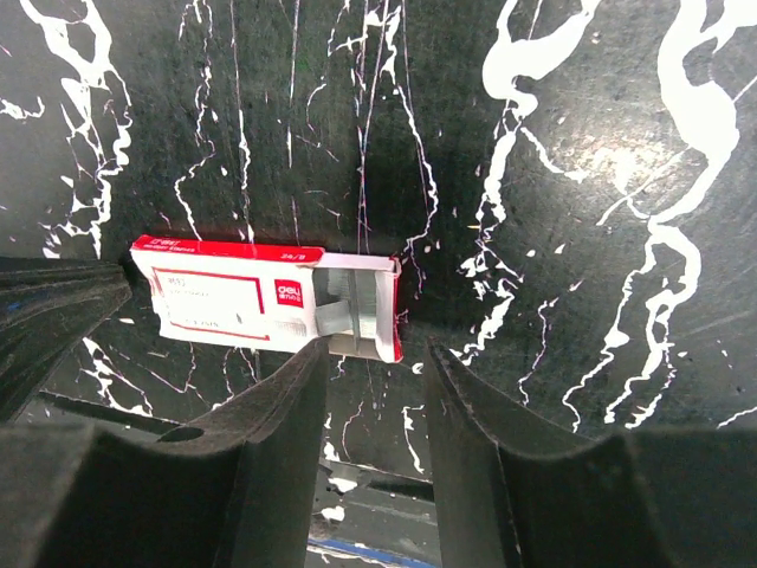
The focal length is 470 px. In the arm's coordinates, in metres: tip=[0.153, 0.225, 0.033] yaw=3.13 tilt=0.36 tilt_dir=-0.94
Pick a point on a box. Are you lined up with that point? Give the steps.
Box: pixel (234, 295)
Where the gripper would land: (383, 323)
Gap right in the image ≈ -0.051 m
Gap up in the image ≈ 0.008 m
Image right, in the arm's axes = (cos(yaw), sin(yaw)) = (cos(3.13), sin(3.13)) = (-1.000, 0.012)
Image up, in the arm's axes = (-sin(yaw), cos(yaw)) = (-0.012, -1.000)
Move = gap right · image right + gap up · image up = -0.051 · (-1.000, 0.012) + 0.008 · (-0.012, -1.000) = (0.051, -0.009) m
Target = tip + move = (0.153, 0.225) + (0.051, -0.009) = (0.204, 0.216) m
Distance to move = √(0.051² + (-0.009)²) = 0.052 m
Lined up (within 0.02 m)? 0.052 ≥ 0.02, so no
